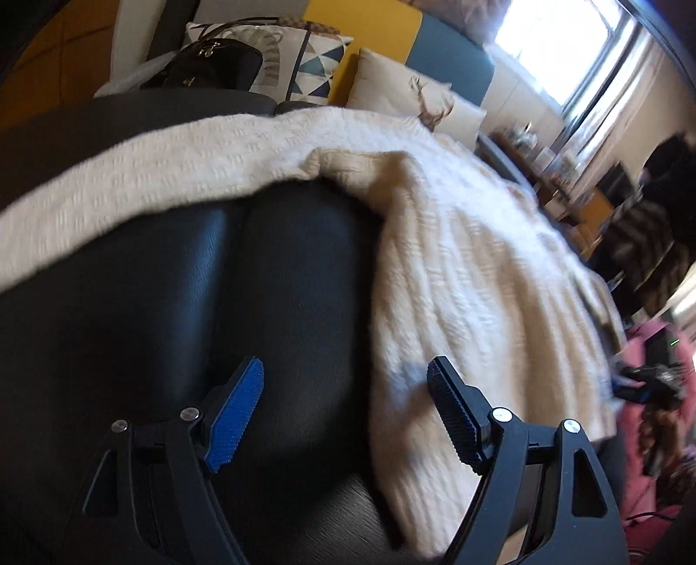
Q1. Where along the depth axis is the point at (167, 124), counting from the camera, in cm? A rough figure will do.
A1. 20 cm

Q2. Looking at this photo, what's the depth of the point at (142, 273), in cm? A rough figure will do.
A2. 11 cm

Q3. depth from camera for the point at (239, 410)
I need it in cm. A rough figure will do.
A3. 9 cm

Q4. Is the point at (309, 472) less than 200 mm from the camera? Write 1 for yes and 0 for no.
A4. 1

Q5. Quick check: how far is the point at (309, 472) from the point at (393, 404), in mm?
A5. 47 mm

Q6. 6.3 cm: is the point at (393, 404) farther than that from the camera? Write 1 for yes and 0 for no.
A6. 1

